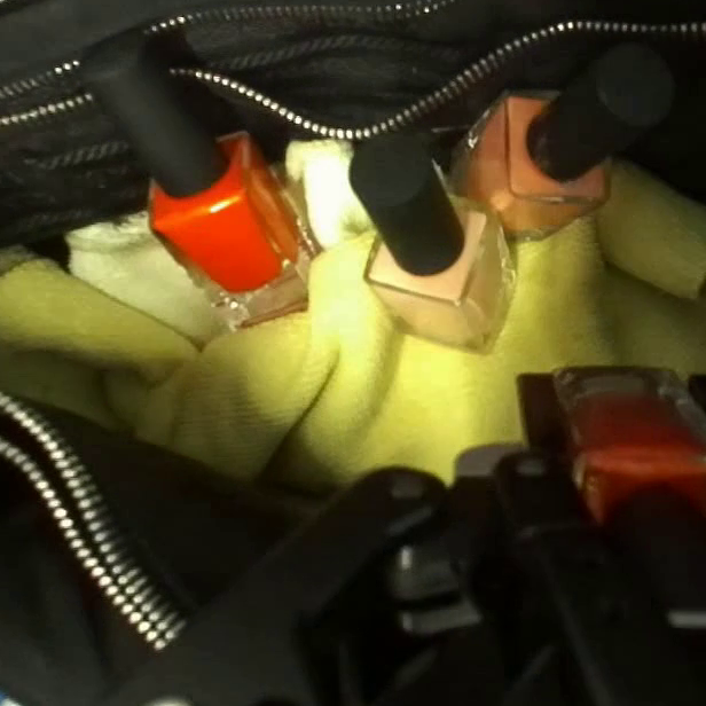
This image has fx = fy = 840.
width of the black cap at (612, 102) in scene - 16 mm
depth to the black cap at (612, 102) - 152 mm
